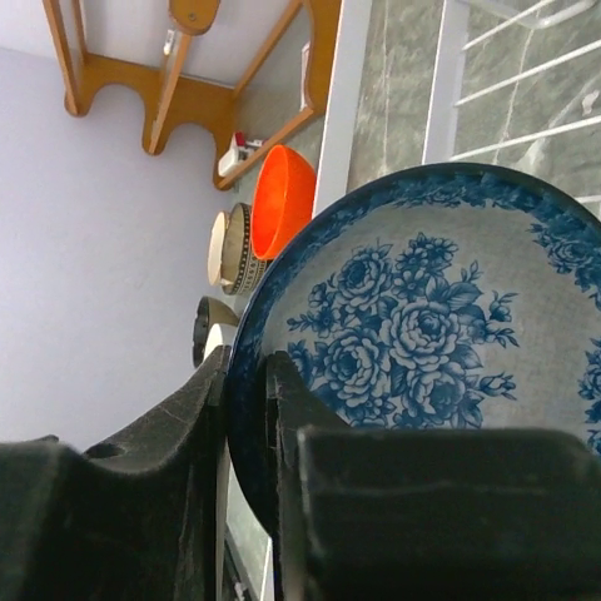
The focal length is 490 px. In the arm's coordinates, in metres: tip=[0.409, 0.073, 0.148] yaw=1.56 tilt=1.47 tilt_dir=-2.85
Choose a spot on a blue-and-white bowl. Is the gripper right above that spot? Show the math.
Blue-and-white bowl: pixel (457, 294)
Where the gripper would land: (318, 357)
Error right in the image ≈ 0.018 m
Error up in the image ≈ 0.020 m
Image right, in the arm's axes = (cos(yaw), sin(yaw)) = (cos(1.56), sin(1.56)) = (0.011, 1.000)
Image up, in the arm's axes = (-sin(yaw), cos(yaw)) = (-1.000, 0.011)
Move = error right × image right + error up × image up = 0.018 × (0.011, 1.000) + 0.020 × (-1.000, 0.011) = (-0.020, 0.018) m
Target = tip + move = (0.409, 0.073) + (-0.020, 0.018) = (0.389, 0.091) m
Length of the move = √((-0.020)² + 0.018²) = 0.027 m
Lined up (within 0.02 m)? 0.027 ≥ 0.02, so no
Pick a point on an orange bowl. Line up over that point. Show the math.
Orange bowl: pixel (287, 180)
Where the gripper would land: (318, 357)
Error right in the image ≈ -0.210 m
Error up in the image ≈ 0.216 m
Image right, in the arm's axes = (cos(yaw), sin(yaw)) = (cos(1.56), sin(1.56)) = (0.011, 1.000)
Image up, in the arm's axes = (-sin(yaw), cos(yaw)) = (-1.000, 0.011)
Move = error right × image right + error up × image up = -0.210 × (0.011, 1.000) + 0.216 × (-1.000, 0.011) = (-0.218, -0.208) m
Target = tip + move = (0.409, 0.073) + (-0.218, -0.208) = (0.191, -0.135) m
Length of the move = √((-0.218)² + (-0.208)²) = 0.301 m
Lined up before the move (within 0.02 m)? 0.301 ≥ 0.02, so no
